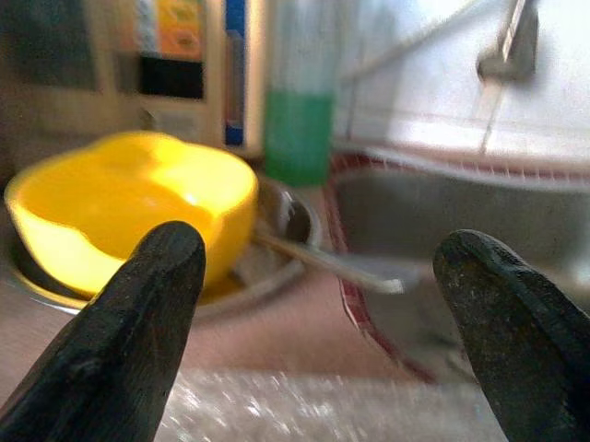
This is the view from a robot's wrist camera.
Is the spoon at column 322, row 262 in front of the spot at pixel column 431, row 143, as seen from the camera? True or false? True.
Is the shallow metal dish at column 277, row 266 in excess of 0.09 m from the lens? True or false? True.
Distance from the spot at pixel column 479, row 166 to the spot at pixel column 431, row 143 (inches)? Roughly 3.0 in.
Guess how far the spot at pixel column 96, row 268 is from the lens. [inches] It's about 5.4 in away.
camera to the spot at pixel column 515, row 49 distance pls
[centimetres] Approximately 39.8 cm.
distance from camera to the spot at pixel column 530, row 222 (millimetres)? 466 mm or so.
